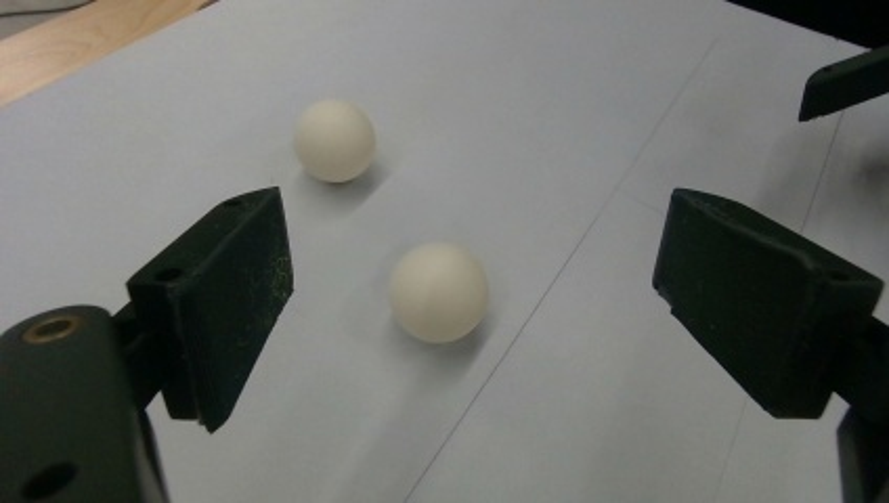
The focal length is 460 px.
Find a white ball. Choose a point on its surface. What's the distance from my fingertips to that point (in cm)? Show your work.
Where the fingertips would meet: pixel (464, 231), depth ≈ 10.8 cm
White ball: pixel (439, 281), depth ≈ 16.8 cm
Ahead = object depth − fingertip depth = 16.8 − 10.8 = 6.0 cm
Right of the fingertips ≈ -0.6 cm
Down from the fingertips ≈ 1.6 cm
Total distance = √(ahead² + right² + down²) = √(6.0² + (-0.6)² + 1.6²) = 6.2 cm
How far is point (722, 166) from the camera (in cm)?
26.6
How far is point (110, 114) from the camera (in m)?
0.253
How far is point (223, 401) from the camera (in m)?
0.075
